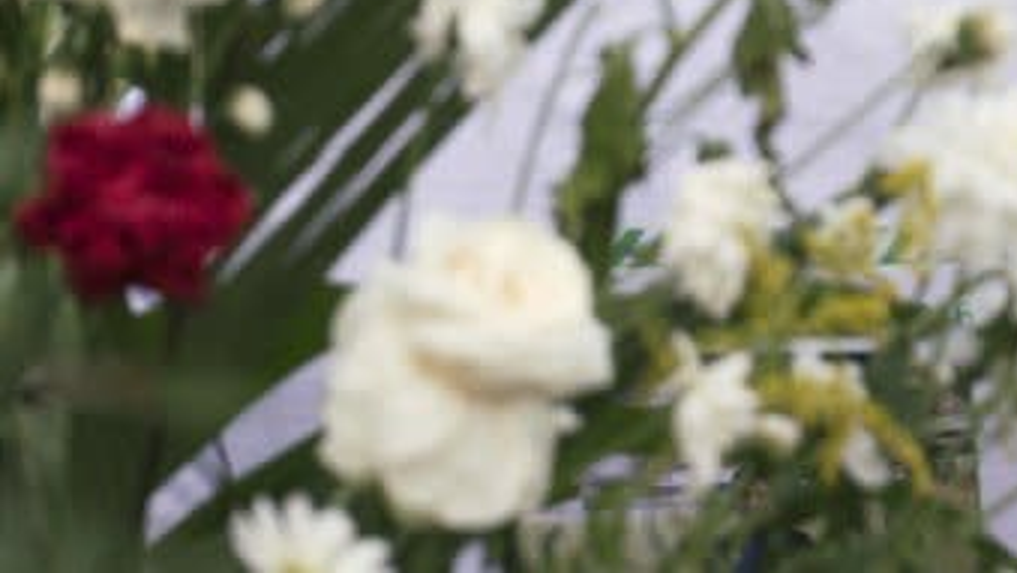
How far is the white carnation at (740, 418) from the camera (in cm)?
248.8
